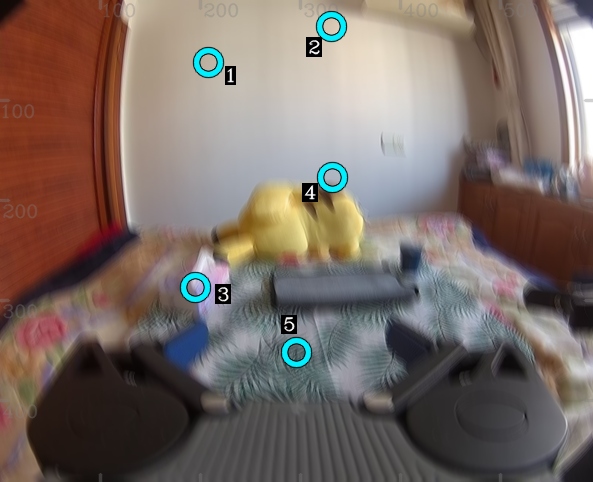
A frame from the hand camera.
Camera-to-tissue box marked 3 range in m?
approx. 0.45 m
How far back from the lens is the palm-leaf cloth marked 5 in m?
approx. 0.38 m
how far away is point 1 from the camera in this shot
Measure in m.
approx. 1.43 m
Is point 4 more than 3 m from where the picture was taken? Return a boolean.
false
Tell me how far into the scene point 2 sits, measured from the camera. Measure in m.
approx. 1.39 m
